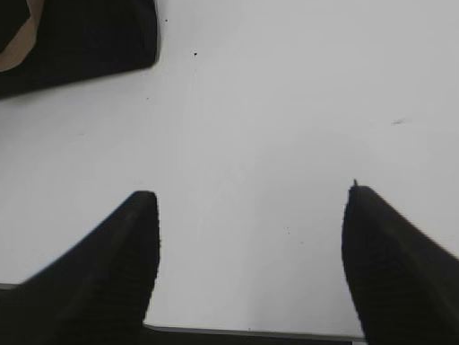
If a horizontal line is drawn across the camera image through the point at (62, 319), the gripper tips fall above it.
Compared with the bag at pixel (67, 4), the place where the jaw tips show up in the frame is lower.
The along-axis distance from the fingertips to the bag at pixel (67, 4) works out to 13 inches.
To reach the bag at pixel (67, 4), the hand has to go left.
